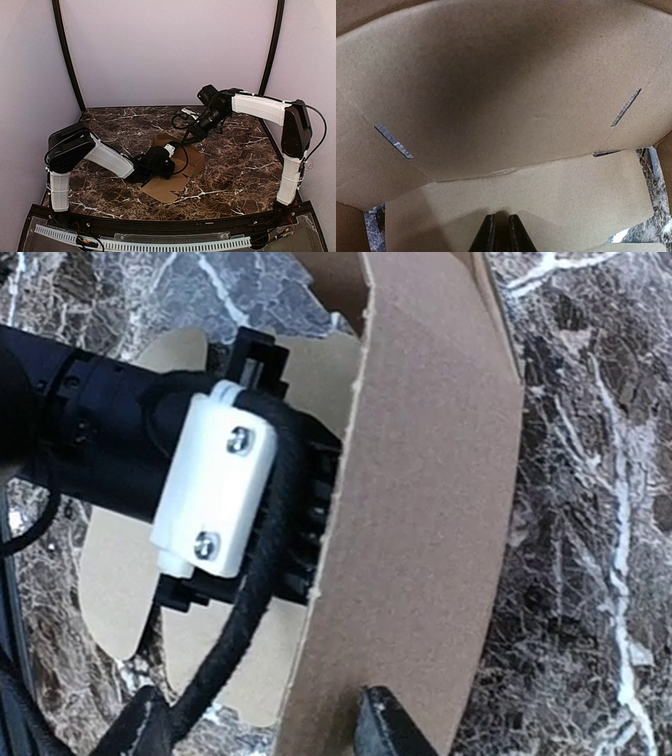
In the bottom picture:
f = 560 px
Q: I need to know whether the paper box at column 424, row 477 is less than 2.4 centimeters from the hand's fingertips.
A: No
